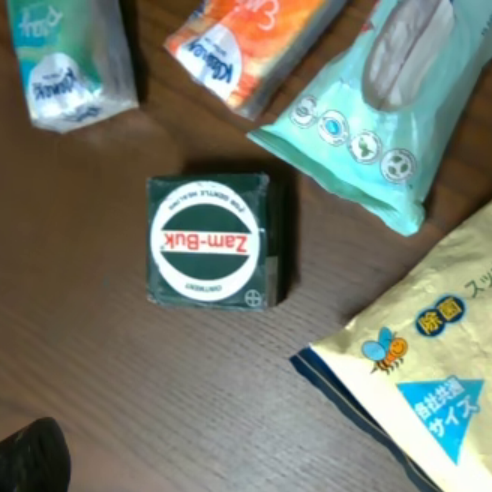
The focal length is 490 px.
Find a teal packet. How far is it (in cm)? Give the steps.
Pixel: (72, 53)
Edge pixels: (20, 69), (126, 48)
Apparent span = √((126 - 20)² + (69 - 48)²) = 108 px
Physical span ≈ 5.2 cm
Depth = focal length × physical span / apparent span = 490 × 5.2 / 108 = 23.6 cm
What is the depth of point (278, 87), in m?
0.22
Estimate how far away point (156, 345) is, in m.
0.27
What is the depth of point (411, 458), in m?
0.18
